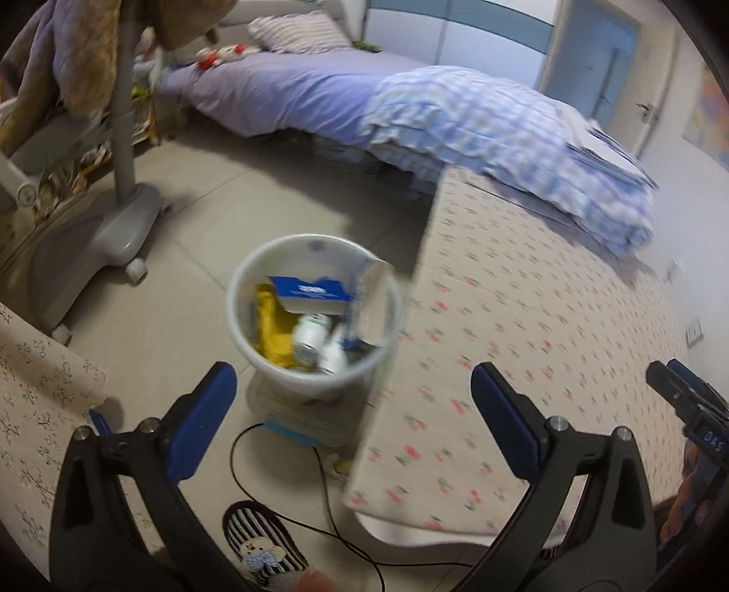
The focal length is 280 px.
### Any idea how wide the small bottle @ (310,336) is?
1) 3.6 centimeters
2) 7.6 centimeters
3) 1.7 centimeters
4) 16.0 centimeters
1) 3.6 centimeters

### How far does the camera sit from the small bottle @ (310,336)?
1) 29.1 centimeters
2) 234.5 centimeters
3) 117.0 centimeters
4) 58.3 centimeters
1) 29.1 centimeters

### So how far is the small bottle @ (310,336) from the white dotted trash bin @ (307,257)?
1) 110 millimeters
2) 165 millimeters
1) 110 millimeters

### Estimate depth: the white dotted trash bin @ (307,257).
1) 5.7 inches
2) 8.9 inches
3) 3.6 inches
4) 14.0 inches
4) 14.0 inches

